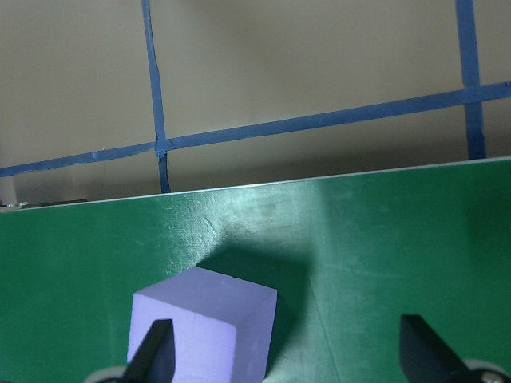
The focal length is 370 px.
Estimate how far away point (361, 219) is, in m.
0.201
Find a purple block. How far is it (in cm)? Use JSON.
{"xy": [204, 318], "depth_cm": 17.8}
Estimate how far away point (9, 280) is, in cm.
30.9
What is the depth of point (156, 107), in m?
0.324
